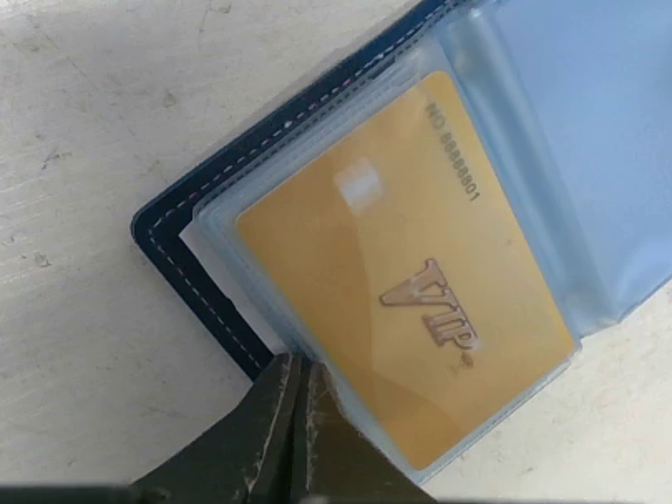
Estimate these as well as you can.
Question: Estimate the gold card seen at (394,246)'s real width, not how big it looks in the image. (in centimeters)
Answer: Just about 5.3 centimeters.

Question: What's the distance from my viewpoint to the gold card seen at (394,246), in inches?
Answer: The gold card seen at (394,246) sits about 5.6 inches away.

